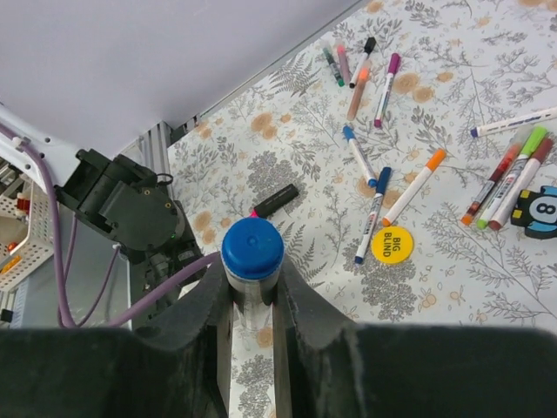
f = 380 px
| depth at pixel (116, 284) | 707 mm. |
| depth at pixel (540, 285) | 385 mm. |
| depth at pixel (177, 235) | 355 mm. |
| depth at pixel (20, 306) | 847 mm. |
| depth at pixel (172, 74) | 839 mm. |
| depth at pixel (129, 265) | 712 mm. |
